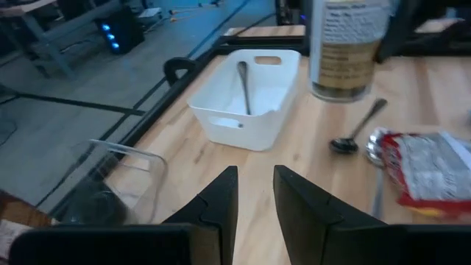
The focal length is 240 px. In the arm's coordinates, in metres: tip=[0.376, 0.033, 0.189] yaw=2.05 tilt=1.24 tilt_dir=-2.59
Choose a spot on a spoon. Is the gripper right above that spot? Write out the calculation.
Spoon: at (243, 76)
Spot straight below the gripper: below the image
Offset right in the image ≈ -0.025 m
Offset up in the image ≈ 0.375 m
Image right, in the arm's axes = (cos(yaw), sin(yaw)) = (cos(2.05), sin(2.05)) = (-0.461, 0.887)
Image up, in the arm's axes = (-sin(yaw), cos(yaw)) = (-0.887, -0.461)
Move = offset right × image right + offset up × image up = -0.025 × (-0.461, 0.887) + 0.375 × (-0.887, -0.461) = (-0.321, -0.195) m
Target = tip + move = (0.376, 0.033) + (-0.321, -0.195) = (0.055, -0.162) m
Length of the move = √((-0.321)² + (-0.195)²) = 0.376 m
Lined up (within 0.02 m)? 0.376 ≥ 0.02, so no
